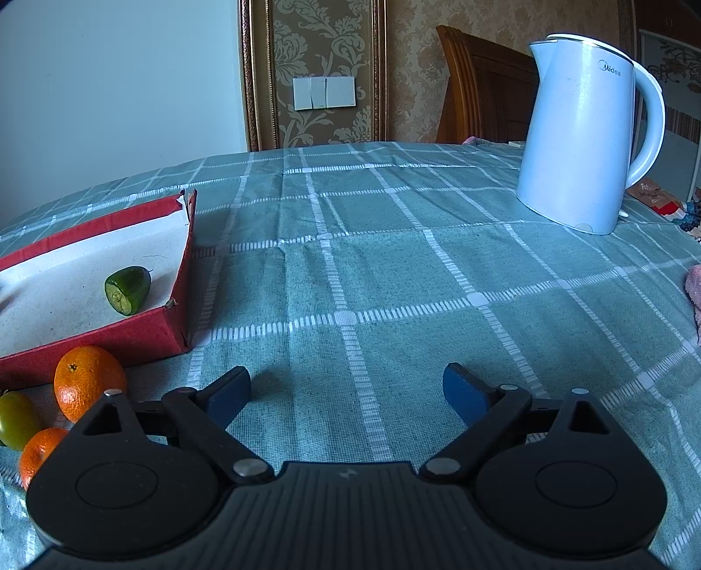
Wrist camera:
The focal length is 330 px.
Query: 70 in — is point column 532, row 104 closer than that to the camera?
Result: yes
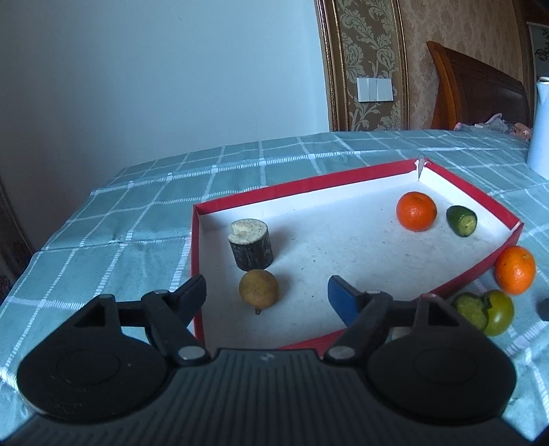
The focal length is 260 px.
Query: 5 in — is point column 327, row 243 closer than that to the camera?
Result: no
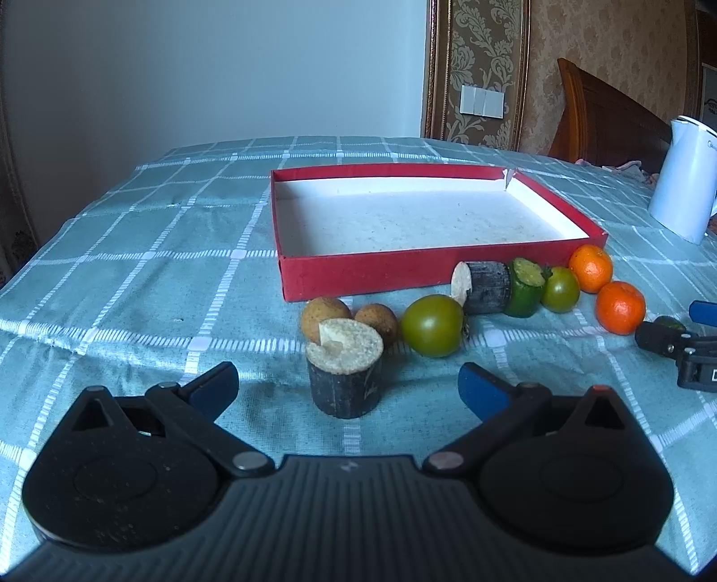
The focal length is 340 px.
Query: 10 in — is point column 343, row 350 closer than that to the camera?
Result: yes
